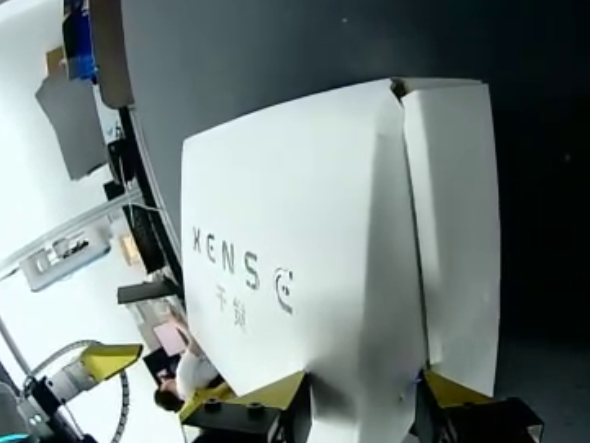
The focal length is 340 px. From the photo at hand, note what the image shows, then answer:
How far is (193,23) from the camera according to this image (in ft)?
0.838

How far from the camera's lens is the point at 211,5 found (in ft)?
0.712

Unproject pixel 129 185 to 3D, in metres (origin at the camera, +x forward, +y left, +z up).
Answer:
(1.250, 0.659, 0.151)

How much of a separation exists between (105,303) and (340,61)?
11.901 ft

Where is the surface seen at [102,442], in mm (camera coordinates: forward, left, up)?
(2816, 2321, -2291)

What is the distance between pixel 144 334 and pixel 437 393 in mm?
3614

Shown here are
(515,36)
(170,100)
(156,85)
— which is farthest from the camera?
(156,85)

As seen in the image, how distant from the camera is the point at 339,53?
0.438 ft

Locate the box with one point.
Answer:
(312, 254)

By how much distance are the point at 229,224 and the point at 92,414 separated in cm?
401.2

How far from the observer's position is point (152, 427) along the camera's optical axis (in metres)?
3.043

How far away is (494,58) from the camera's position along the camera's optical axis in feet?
0.265

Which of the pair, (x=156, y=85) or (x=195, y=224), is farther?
(x=156, y=85)

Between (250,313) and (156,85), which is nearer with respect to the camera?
(250,313)

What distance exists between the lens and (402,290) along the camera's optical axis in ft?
0.280

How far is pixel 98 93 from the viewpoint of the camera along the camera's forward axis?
86.18 inches

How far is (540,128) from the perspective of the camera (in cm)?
7.7

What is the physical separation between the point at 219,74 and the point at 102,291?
348.9cm
